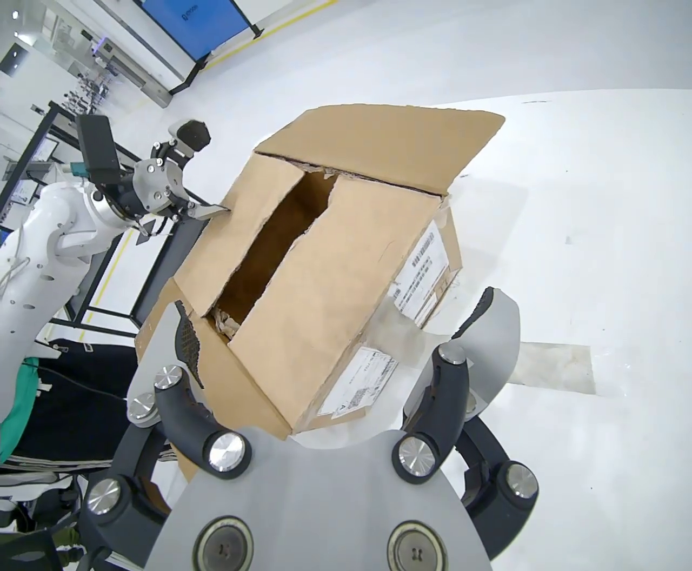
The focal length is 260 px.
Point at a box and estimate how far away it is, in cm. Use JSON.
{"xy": [332, 256], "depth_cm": 25.2}
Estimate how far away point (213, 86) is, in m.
3.121
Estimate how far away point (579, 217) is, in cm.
28.4
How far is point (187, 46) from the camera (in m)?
3.386
